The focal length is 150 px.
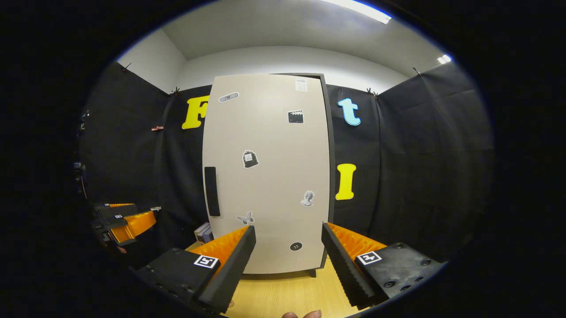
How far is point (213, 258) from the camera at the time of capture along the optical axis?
0.066 metres

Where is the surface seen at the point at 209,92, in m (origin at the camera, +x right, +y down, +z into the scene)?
(-0.536, -0.574, 0.790)

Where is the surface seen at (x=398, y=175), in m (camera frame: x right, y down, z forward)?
(0.893, 0.113, 0.830)

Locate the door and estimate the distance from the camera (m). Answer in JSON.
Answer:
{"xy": [269, 172], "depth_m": 0.364}

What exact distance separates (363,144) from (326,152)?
853 mm

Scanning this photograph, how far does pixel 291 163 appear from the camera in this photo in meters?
0.374

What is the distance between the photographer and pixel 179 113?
74.5 cm

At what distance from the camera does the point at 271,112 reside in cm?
36.8

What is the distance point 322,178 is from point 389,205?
0.973m

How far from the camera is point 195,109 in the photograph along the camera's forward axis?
0.770 metres

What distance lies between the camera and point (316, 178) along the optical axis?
38.5 cm

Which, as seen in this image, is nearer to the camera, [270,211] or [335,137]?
[270,211]

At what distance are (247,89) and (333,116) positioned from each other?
842mm

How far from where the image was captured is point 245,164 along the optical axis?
13.99 inches

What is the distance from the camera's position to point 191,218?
2.522 feet

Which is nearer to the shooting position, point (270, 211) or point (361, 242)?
point (361, 242)

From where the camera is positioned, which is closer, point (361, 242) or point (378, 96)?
point (361, 242)

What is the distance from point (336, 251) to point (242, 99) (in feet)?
1.393
